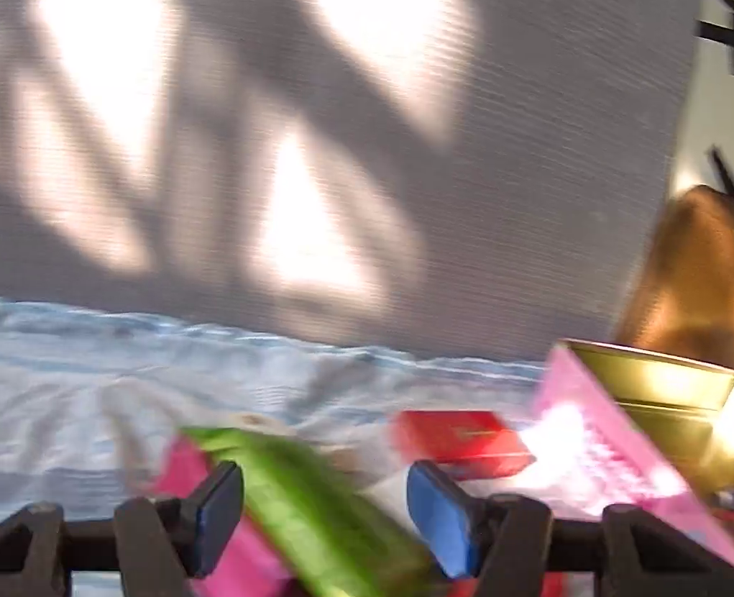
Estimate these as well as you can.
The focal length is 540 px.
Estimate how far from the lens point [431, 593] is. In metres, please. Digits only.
0.232
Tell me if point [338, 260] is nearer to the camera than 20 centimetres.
No
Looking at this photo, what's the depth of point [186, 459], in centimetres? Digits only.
23.8
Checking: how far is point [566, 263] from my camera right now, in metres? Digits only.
0.482
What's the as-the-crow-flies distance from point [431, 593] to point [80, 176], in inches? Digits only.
14.9
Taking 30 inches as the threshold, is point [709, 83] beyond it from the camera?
No
